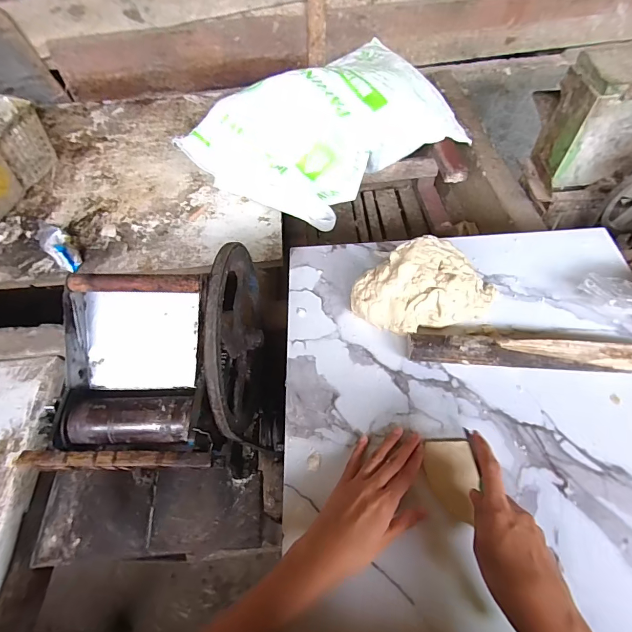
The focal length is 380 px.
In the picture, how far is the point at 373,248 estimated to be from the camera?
61.3 centimetres

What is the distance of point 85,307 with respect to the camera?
50.9cm

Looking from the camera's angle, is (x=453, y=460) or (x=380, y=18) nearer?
(x=453, y=460)

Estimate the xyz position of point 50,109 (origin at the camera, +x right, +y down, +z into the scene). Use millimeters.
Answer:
(-878, -682, 1269)

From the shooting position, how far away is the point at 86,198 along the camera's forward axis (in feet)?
3.402

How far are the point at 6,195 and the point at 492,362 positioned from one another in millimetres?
1201

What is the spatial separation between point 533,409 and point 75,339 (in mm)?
571

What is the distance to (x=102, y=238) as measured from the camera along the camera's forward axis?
3.111 ft

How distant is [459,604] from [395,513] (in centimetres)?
9.2

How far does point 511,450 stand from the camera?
42.9cm

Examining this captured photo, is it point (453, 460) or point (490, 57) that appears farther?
point (490, 57)

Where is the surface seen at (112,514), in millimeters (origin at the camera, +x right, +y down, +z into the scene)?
(-331, 322, 623)

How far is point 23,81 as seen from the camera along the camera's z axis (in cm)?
125.1

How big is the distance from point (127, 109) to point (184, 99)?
0.616 feet

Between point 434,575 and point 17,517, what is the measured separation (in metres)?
0.696

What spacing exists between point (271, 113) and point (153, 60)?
0.632 m

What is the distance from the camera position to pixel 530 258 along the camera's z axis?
1.891 feet

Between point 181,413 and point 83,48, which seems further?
point 83,48

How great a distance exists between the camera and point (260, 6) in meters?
1.193

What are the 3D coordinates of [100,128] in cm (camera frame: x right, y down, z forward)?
(-68.2, -59.4, 121.5)

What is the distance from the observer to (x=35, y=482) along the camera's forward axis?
703 mm

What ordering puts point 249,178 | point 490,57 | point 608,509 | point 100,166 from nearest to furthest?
point 608,509 → point 249,178 → point 100,166 → point 490,57

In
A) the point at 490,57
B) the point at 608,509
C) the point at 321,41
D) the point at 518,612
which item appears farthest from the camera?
the point at 490,57
